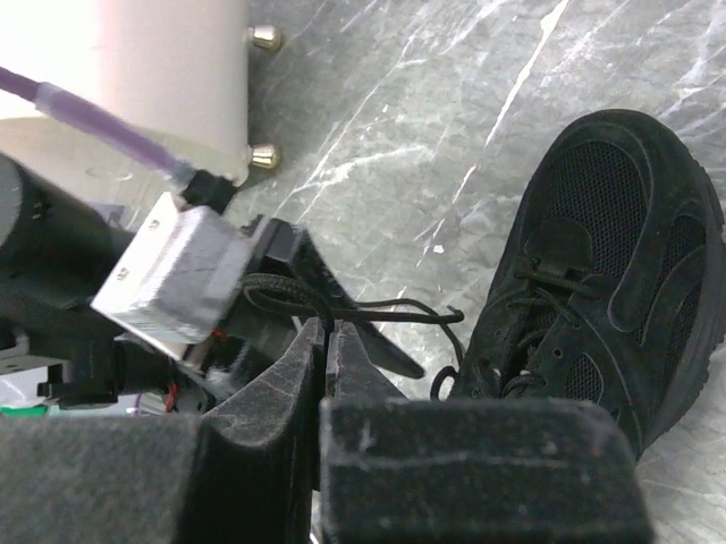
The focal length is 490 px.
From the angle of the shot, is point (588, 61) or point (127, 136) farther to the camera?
point (588, 61)

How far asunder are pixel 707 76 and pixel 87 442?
0.32m

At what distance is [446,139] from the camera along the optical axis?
35.6cm

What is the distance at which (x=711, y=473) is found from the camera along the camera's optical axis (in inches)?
9.44

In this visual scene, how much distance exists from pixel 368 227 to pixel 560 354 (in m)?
0.22

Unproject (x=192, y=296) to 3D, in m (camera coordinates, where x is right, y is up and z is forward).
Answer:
(-0.056, -0.008, 0.159)

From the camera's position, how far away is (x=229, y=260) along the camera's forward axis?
0.17m

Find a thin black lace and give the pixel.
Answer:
(395, 306)

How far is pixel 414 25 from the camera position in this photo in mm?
384

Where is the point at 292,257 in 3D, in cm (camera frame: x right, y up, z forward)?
(-3.2, 0.6, 22.0)

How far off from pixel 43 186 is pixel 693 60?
1.040 feet

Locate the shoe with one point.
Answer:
[613, 272]

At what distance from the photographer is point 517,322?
22.6cm

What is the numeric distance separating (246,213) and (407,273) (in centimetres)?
22.0

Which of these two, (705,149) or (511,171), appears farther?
(511,171)

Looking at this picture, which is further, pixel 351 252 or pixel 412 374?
pixel 351 252

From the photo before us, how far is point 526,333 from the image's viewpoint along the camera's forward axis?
0.22m

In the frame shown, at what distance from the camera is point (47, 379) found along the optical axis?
448 millimetres

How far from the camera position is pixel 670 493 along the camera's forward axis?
0.25 meters
